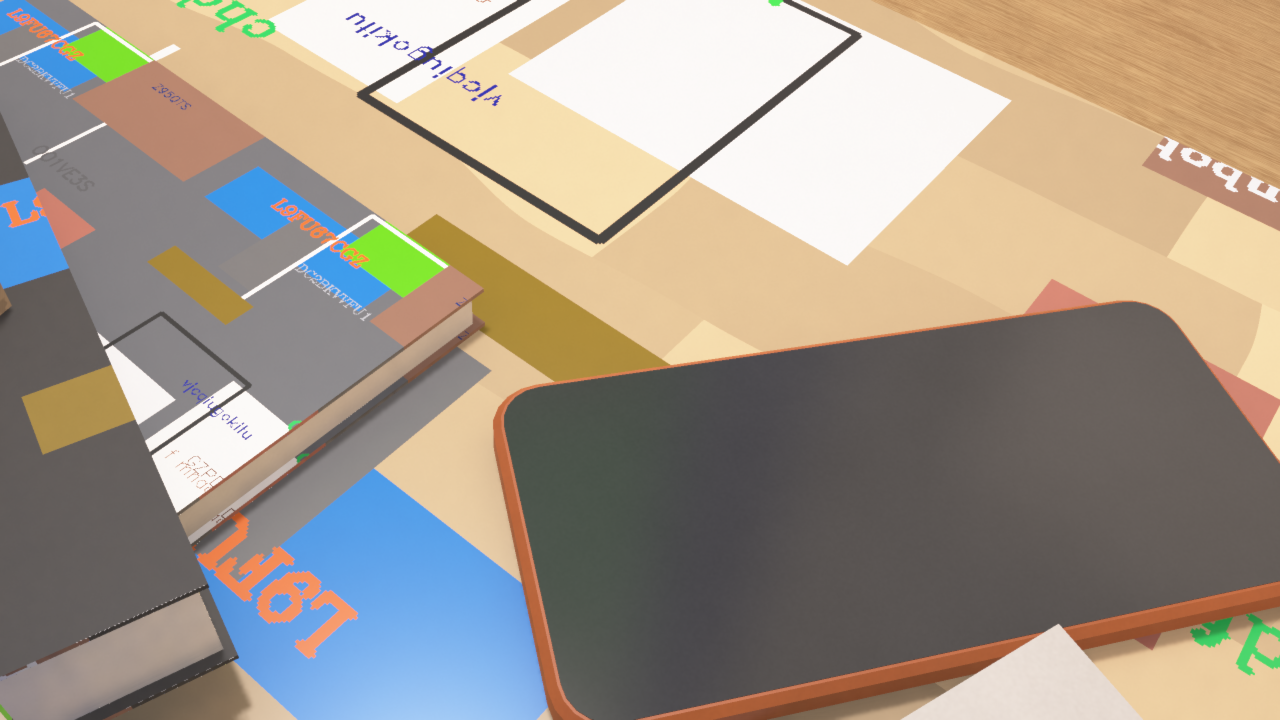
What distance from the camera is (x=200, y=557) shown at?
0.19 meters

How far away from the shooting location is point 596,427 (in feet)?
0.68

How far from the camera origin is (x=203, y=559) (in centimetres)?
19.4

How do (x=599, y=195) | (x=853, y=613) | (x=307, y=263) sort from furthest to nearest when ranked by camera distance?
(x=599, y=195)
(x=307, y=263)
(x=853, y=613)

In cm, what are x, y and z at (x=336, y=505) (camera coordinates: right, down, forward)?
(-5.5, 2.6, 20.3)

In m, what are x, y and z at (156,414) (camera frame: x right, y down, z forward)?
(-0.085, 0.010, 0.199)

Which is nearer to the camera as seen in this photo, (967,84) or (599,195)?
(599,195)

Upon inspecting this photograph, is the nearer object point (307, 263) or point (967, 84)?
point (307, 263)

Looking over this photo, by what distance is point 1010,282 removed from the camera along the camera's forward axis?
25.5 cm

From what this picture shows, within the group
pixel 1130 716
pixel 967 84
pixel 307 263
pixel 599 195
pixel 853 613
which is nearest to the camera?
pixel 1130 716

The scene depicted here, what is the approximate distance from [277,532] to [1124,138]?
230 millimetres

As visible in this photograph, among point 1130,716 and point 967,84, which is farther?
point 967,84

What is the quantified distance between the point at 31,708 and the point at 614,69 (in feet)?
0.67

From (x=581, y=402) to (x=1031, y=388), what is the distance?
0.293ft

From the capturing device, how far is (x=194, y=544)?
0.640 feet

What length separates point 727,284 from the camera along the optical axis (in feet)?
0.81

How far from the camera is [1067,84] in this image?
139.8cm

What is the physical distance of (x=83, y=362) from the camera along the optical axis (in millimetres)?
177

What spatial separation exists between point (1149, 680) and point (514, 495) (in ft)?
0.37

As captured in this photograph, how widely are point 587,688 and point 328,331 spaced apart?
3.38 inches

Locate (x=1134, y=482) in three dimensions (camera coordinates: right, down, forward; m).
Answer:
(0.092, 0.023, 0.210)

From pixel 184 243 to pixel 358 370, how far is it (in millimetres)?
50

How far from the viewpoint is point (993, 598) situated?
191 mm
